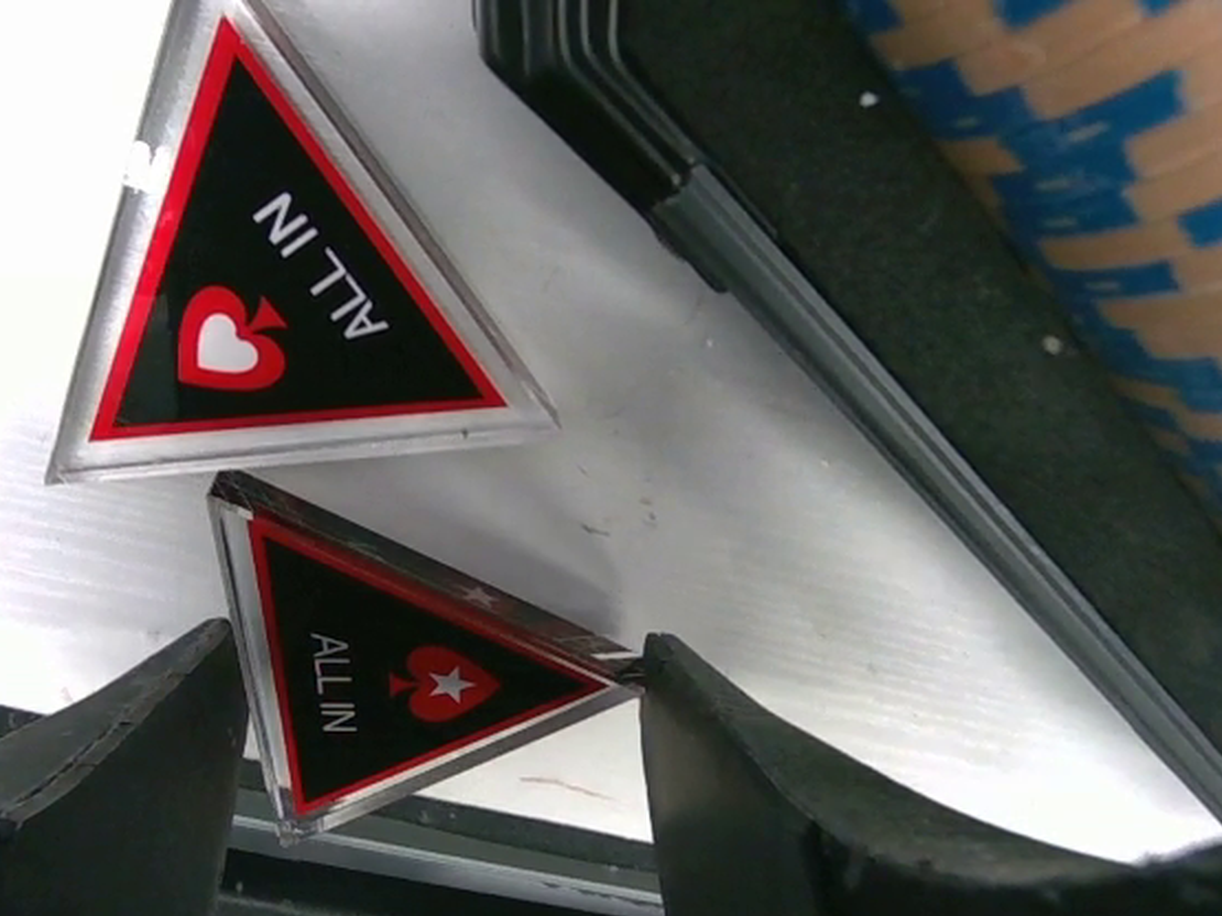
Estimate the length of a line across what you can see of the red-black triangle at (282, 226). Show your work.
Actual size: about 4.3 cm
Edges: (270, 74), (298, 423)
Apparent size = sqrt((298 - 270)^2 + (423 - 74)^2) = 350 px
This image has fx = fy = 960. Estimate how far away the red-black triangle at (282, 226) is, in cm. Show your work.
Depth = focal length * actual size / apparent size = 960 * 4.3 / 350 = 11.8 cm
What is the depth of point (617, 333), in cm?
13.1
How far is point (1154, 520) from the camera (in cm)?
8.7
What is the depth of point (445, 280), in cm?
12.3
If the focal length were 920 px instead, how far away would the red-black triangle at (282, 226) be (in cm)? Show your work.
Depth = focal length * actual size / apparent size = 920 * 4.3 / 350 = 11.3 cm
